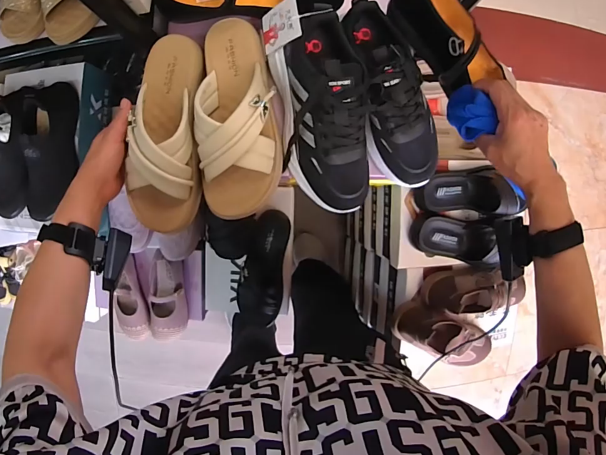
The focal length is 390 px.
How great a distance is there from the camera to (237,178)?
0.450m

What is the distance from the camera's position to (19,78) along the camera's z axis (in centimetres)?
54.2

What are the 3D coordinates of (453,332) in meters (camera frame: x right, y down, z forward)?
(0.276, 0.195, 0.649)

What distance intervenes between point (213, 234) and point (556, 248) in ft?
1.797

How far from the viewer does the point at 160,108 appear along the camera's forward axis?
43.8 cm

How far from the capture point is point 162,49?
0.426 meters

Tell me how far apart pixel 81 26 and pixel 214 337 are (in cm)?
105.5

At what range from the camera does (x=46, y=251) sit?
13.03 inches

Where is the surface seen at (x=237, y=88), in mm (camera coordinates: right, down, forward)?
(-78, -169, 441)

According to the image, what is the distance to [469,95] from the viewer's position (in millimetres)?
370

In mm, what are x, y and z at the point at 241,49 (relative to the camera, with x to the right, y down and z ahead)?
(-73, -218, 432)

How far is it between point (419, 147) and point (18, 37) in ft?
1.872

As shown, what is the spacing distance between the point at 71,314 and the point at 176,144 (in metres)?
0.216

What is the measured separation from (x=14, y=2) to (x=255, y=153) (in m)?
0.403

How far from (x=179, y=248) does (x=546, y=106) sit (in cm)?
149.2

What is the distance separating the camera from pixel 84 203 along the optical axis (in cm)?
37.2

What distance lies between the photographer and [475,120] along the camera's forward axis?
37.3 cm

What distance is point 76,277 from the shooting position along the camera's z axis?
34.6 cm
